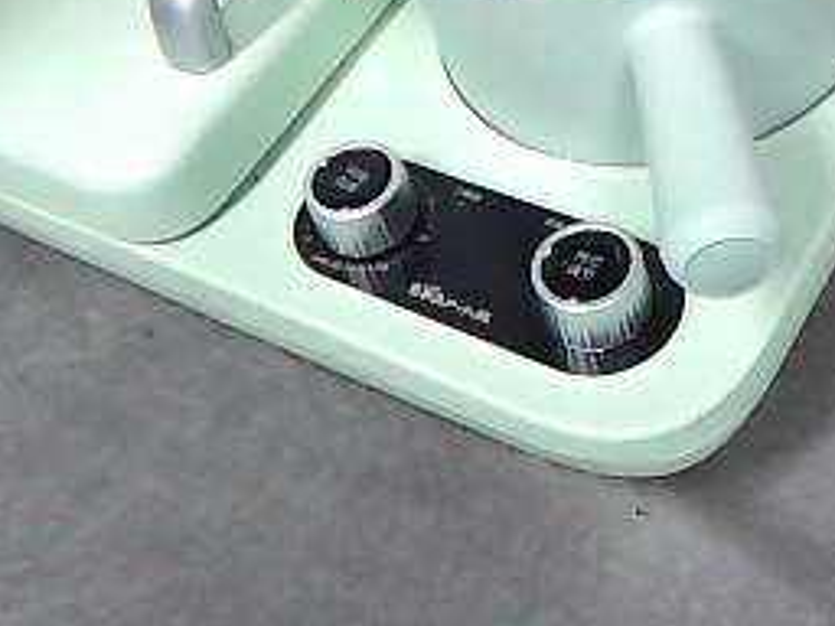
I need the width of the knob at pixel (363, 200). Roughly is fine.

About 3 cm, judging by the image.

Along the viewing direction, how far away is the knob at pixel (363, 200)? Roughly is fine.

46 cm.

